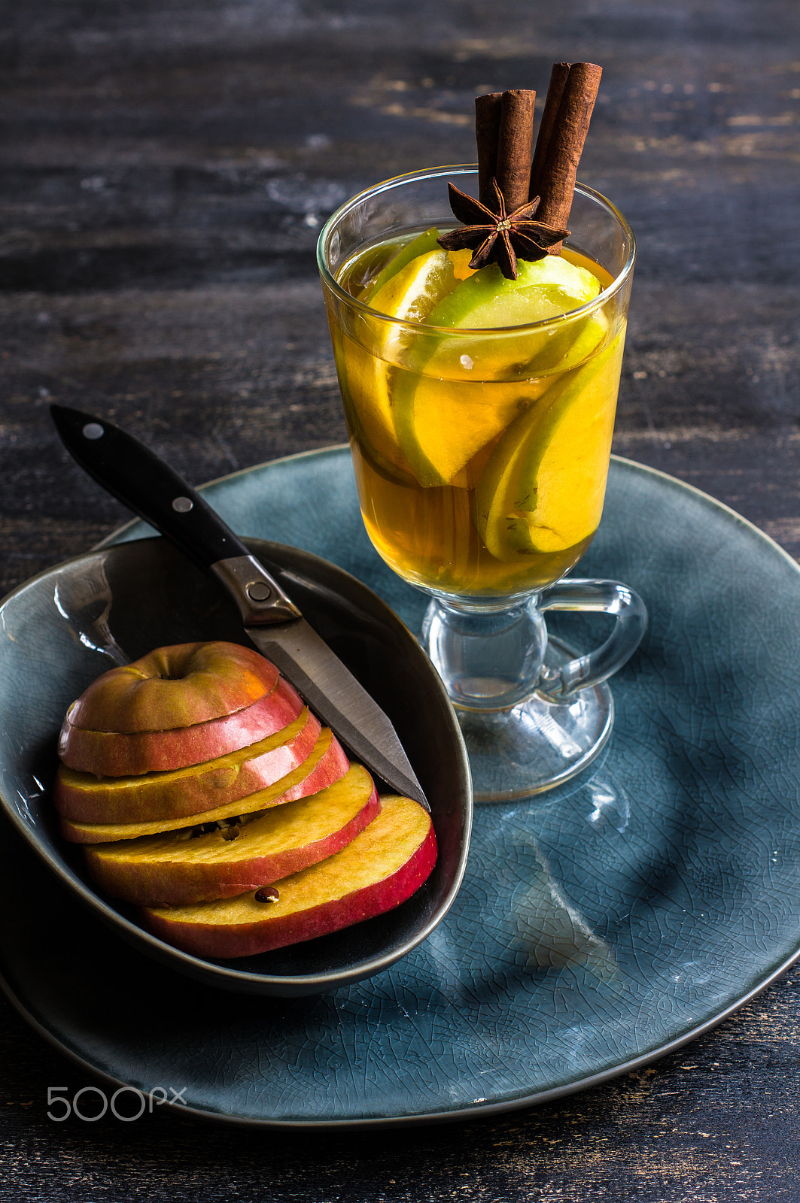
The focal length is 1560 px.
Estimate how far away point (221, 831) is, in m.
0.355
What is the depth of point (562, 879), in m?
0.384
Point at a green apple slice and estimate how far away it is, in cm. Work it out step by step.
Position in the image: (488, 361)
Edges: (406, 457), (573, 265)
Span in the image = sqrt((573 - 406)**2 + (457 - 265)**2) = 254 px
Physical span ~ 5.7 cm
Distance from the camera = focal length * physical span / span in the image = 1560 * 5.7 / 254 = 35.0 cm
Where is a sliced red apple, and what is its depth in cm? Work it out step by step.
Position in the image: (235, 848)
Edges: (100, 887), (380, 807)
Span in the image = sqrt((380 - 100)**2 + (887 - 807)**2) = 291 px
Physical span ~ 6.5 cm
Distance from the camera = focal length * physical span / span in the image = 1560 * 6.5 / 291 = 34.8 cm
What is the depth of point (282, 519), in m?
0.487
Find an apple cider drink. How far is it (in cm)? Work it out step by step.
Position in the image: (476, 409)
Edges: (436, 228), (505, 597)
Span in the image = sqrt((505 - 436)**2 + (597 - 228)**2) = 375 px
Physical span ~ 8.7 cm
Distance from the camera = focal length * physical span / span in the image = 1560 * 8.7 / 375 = 36.2 cm
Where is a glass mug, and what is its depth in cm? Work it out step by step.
Position in the image: (491, 479)
Edges: (433, 171), (549, 787)
Span in the image = sqrt((549 - 433)**2 + (787 - 171)**2) = 627 px
Physical span ~ 15.3 cm
Distance from the camera = focal length * physical span / span in the image = 1560 * 15.3 / 627 = 38.1 cm
